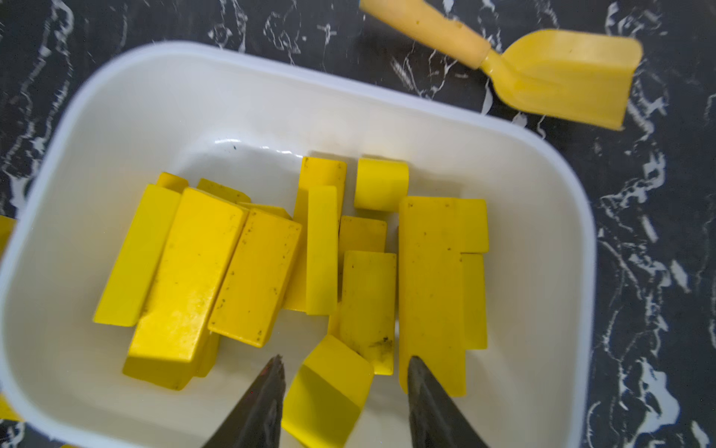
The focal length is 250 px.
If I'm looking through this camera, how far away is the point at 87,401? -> roughly 0.105 m
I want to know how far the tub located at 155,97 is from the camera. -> roughly 0.127 m
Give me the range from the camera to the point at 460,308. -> roughly 0.126 m
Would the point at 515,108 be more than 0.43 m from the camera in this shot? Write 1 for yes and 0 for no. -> 0
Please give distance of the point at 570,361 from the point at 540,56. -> roughly 0.194 m
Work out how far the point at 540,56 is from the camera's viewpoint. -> roughly 0.186 m
